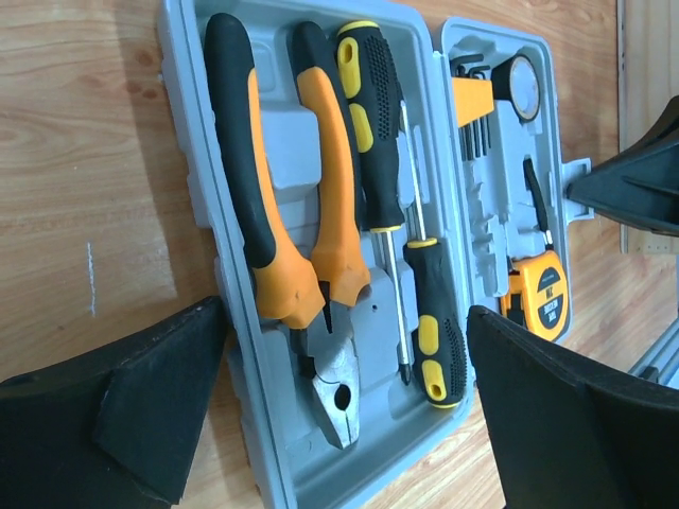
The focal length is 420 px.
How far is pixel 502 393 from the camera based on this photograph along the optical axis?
0.369ft

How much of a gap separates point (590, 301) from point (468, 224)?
0.243 metres

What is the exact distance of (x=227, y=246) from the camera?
4.94 inches

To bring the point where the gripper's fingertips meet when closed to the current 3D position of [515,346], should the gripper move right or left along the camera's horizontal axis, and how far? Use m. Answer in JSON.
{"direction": "right", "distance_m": 0.044}

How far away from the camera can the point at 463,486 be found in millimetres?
255

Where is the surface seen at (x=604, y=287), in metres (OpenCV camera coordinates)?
(0.255, 0.029, 0.406)

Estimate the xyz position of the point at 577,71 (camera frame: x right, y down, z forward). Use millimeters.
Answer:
(200, -162, 354)

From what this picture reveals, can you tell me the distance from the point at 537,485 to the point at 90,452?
92 mm

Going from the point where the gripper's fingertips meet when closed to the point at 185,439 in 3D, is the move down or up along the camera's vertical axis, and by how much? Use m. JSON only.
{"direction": "down", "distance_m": 0.032}

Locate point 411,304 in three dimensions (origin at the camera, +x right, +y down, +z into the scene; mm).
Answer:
(30, 22, 192)

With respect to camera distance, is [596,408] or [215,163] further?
[215,163]

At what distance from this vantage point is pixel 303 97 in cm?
15.4

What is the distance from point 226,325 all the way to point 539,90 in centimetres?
25.0

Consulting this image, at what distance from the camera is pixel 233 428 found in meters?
0.156

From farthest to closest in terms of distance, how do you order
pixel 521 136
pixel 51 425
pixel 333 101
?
pixel 521 136, pixel 333 101, pixel 51 425

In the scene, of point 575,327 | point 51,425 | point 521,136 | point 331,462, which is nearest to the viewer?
point 51,425

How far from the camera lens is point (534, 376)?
0.307 feet

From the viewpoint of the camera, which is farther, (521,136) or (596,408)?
(521,136)

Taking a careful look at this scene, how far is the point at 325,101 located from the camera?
152 mm

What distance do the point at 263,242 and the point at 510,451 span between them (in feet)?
0.302

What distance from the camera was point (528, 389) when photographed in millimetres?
96

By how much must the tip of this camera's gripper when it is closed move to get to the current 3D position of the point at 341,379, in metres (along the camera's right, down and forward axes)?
(-0.001, 0.029, 0.012)

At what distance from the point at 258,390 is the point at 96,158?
3.46 inches

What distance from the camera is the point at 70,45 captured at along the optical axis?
0.120 meters

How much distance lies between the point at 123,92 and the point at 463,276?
0.166m

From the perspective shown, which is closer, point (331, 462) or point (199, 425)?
point (199, 425)

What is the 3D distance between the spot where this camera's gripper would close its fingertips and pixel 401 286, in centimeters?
4.6
